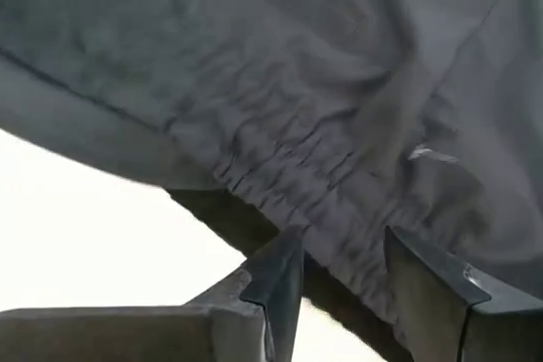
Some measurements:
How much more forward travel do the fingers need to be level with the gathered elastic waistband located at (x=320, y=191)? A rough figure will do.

About 5 cm

